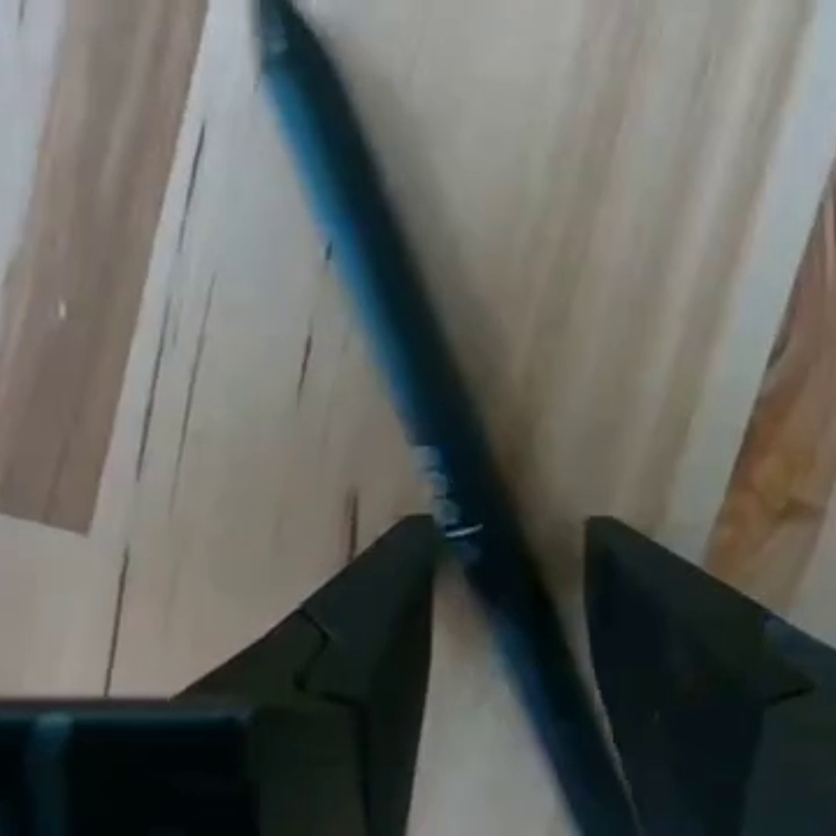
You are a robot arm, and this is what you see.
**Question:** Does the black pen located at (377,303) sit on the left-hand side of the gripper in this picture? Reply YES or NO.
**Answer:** YES.

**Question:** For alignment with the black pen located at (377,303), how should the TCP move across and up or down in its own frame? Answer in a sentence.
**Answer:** Aligning the claw with the black pen located at (377,303) in the gripper frame takes 0.8 in left and 1.4 in up.

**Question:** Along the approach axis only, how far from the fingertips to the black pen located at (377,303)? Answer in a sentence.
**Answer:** The forward distance from the fingertips along the gripper's pointing direction to the black pen located at (377,303) is 0.3 in.

